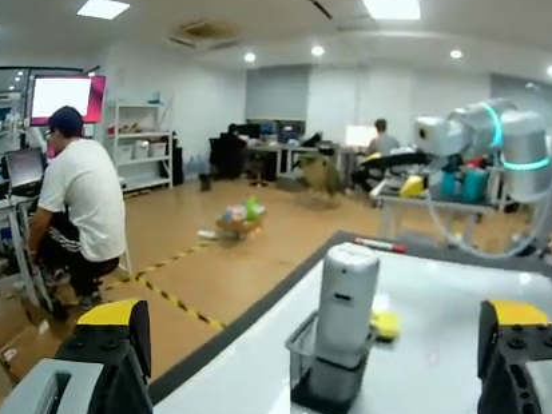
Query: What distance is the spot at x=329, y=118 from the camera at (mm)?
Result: approximately 4970 mm
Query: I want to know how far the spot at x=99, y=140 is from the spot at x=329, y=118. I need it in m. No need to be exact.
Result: approximately 4.10 m
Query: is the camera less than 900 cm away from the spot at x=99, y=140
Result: yes
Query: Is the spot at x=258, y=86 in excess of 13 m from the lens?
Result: no
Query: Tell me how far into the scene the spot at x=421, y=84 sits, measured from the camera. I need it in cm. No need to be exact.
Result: approximately 400 cm
